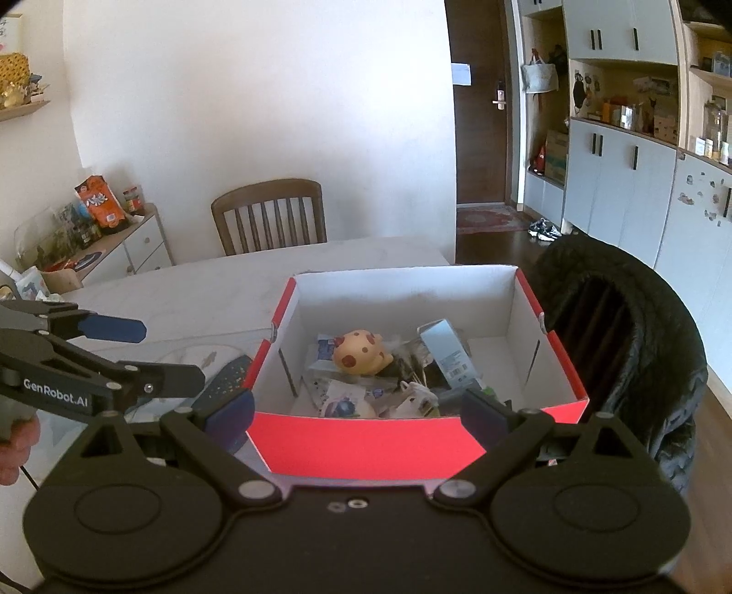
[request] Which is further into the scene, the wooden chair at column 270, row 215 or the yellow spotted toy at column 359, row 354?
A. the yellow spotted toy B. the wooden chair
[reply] B. the wooden chair
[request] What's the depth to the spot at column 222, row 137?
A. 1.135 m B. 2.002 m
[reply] A. 1.135 m
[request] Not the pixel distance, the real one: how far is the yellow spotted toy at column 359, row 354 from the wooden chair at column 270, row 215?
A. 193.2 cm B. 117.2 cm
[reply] B. 117.2 cm
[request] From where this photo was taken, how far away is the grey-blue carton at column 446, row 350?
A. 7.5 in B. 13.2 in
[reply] B. 13.2 in
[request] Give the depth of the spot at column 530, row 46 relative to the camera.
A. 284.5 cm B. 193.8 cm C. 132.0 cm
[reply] B. 193.8 cm
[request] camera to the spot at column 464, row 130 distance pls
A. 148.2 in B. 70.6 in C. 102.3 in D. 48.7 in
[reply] C. 102.3 in
